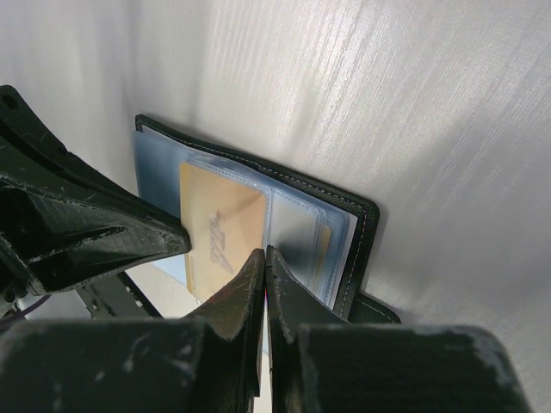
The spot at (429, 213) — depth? Approximately 10.9cm
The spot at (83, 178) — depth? Approximately 17.5cm
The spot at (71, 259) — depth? Approximately 18.6cm
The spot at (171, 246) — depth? Approximately 18.5cm
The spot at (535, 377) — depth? Approximately 10.2cm
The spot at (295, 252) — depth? Approximately 14.4cm
